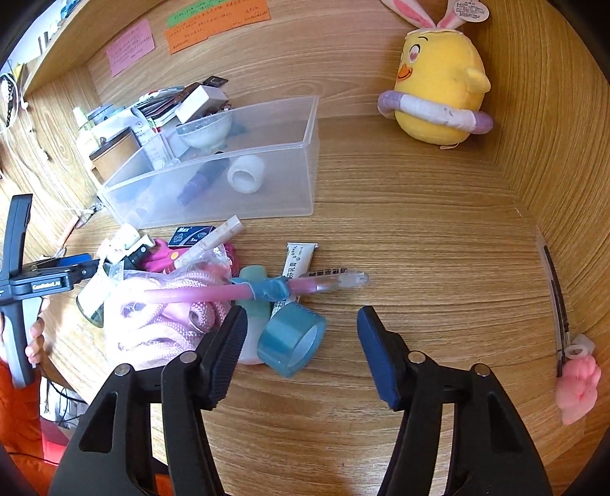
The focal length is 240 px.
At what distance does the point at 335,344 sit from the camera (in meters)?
0.135

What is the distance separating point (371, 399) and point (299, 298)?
7.9 centimetres

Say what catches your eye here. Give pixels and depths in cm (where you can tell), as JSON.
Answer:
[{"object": "pink toothbrush", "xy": [244, 292], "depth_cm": 13.6}, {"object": "blue tape roll", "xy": [292, 338], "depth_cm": 10.7}, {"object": "white roll", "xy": [246, 174], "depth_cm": 18.3}, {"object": "clear plastic bin", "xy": [267, 198]}, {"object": "purple tube", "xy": [202, 181], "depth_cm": 19.3}]

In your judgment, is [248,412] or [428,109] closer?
[248,412]

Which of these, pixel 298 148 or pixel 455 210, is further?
pixel 455 210

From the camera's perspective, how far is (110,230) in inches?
11.31

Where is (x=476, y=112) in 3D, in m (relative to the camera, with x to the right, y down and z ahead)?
(0.197, -0.158, 0.172)

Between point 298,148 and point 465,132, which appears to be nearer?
point 298,148

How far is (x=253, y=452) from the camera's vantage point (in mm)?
97

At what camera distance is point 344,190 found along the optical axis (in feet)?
0.747

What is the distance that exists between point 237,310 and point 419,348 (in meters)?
0.107

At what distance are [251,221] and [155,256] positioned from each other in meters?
0.106

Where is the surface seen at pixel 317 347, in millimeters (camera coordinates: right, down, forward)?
(10, 56, 132)

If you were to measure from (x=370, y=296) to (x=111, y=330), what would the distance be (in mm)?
196

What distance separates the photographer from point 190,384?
63 millimetres

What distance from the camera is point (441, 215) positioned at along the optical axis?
18.5 centimetres

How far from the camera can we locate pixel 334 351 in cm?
13.2

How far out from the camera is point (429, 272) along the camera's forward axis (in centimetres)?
15.3
